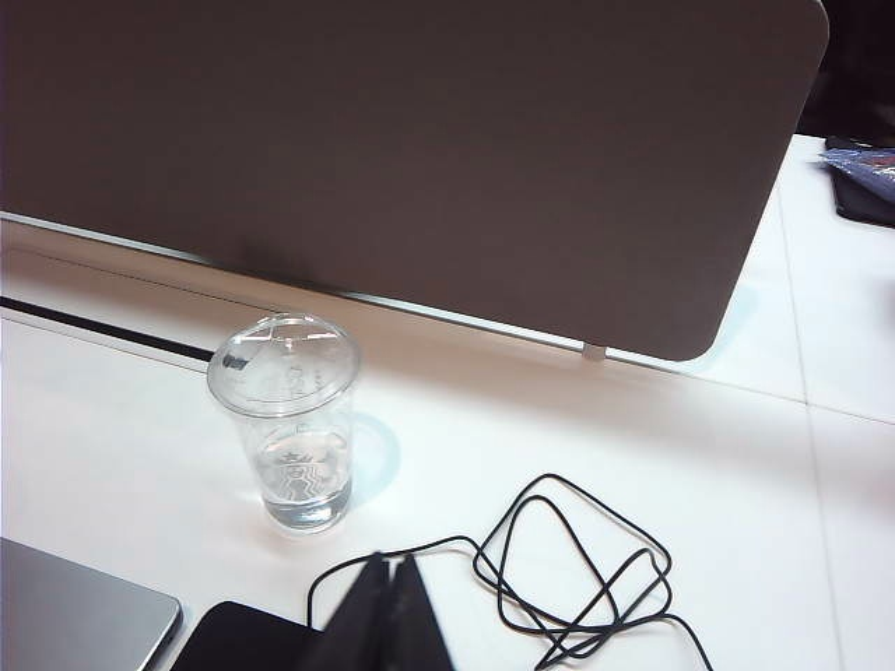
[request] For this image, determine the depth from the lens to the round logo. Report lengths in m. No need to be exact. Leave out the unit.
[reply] 0.43
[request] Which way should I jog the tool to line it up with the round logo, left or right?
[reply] left
